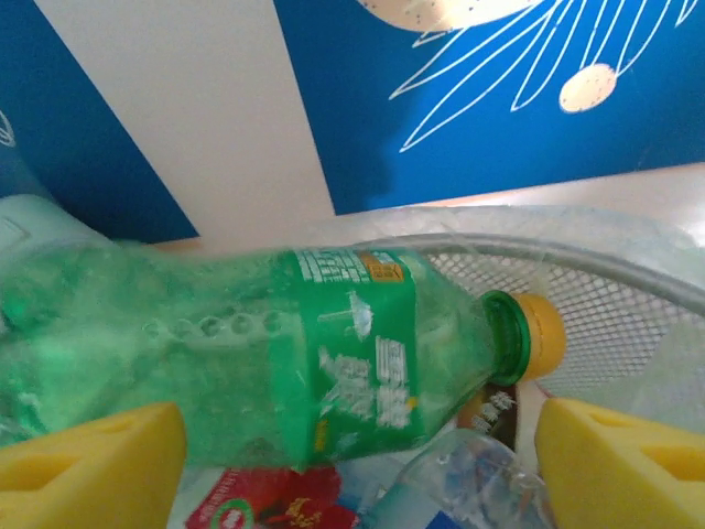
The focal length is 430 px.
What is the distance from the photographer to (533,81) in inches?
11.00

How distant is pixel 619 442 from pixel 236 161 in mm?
300

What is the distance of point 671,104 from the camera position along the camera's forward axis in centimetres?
29.9

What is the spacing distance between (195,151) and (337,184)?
0.354 feet

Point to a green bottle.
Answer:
(331, 353)

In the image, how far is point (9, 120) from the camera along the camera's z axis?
0.923 ft

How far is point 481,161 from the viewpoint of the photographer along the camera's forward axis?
0.332 m

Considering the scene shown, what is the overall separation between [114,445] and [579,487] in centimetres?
8.2

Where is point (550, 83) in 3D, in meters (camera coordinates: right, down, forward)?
(0.129, -0.118, 0.281)

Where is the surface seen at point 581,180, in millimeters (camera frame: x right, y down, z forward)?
(187, -69, 354)

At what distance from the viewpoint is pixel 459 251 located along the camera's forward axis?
153mm

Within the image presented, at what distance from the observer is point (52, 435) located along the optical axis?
77 mm

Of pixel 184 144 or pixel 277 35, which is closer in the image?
pixel 277 35

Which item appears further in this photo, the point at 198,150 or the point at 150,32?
the point at 198,150

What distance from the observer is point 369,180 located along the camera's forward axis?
0.342m

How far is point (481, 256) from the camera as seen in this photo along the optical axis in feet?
0.486

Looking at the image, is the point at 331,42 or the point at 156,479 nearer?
the point at 156,479

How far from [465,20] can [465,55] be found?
22 mm
